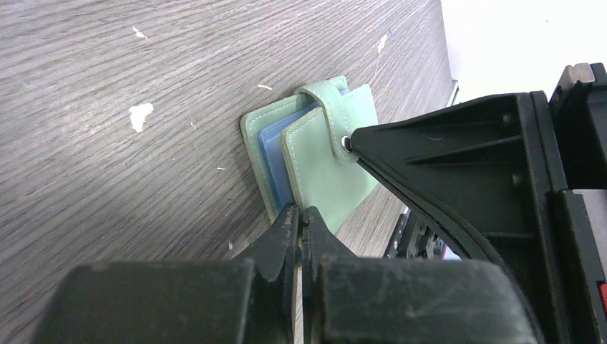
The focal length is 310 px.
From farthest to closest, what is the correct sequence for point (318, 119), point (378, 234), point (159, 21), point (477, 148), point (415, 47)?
point (415, 47), point (378, 234), point (318, 119), point (477, 148), point (159, 21)

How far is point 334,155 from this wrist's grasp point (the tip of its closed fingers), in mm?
37

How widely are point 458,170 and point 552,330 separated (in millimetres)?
66

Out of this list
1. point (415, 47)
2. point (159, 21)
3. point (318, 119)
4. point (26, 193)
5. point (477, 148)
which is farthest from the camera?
point (415, 47)

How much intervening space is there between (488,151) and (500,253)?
0.042 m

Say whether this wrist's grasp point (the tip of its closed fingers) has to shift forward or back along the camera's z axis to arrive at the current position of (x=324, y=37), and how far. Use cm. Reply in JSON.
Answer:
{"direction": "forward", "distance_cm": 4.7}

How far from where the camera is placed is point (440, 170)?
5.46 inches

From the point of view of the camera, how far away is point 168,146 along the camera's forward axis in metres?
0.110

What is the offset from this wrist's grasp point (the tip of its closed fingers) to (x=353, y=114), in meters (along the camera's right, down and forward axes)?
(0.032, -0.053, 0.032)

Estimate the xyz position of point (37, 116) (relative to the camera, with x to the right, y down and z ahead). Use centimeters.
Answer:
(-7.0, -1.5, 8.1)

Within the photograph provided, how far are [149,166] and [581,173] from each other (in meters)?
0.152

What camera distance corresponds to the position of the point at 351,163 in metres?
0.181

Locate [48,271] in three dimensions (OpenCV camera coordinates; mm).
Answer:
(-68, 26, 82)

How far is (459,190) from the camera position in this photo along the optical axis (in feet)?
0.428

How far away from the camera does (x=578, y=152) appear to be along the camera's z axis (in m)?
0.111

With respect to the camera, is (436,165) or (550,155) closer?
(550,155)

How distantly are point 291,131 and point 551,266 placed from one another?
0.103 m

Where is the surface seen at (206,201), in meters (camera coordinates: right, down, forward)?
(-0.039, 0.011, 0.123)

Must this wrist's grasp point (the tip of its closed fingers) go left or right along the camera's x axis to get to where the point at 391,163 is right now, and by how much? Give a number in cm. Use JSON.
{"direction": "right", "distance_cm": 4.5}

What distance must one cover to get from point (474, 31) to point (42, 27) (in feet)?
1.888

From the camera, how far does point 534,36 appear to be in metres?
0.468

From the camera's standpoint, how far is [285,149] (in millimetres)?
133

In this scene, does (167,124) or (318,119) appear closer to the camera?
(167,124)

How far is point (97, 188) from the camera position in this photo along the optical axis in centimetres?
9.2

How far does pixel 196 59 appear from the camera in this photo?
0.120 m

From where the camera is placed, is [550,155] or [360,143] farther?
[360,143]

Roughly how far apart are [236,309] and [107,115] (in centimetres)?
8.7
